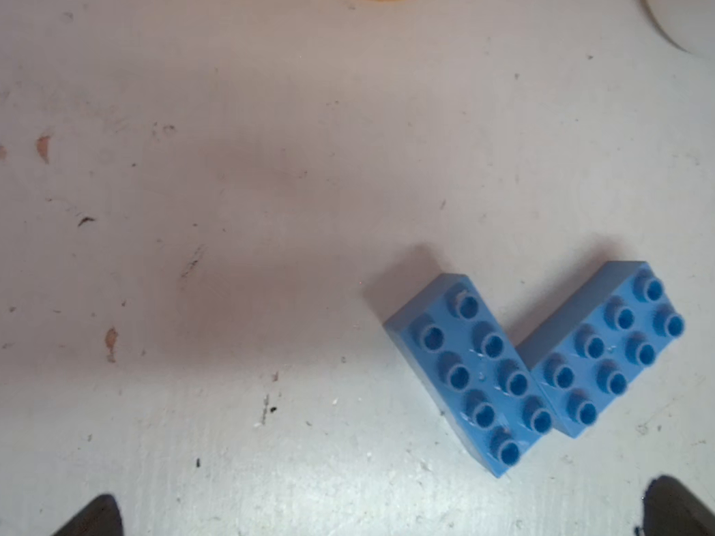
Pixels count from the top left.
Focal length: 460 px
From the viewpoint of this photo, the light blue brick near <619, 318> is 0.175 metres away.
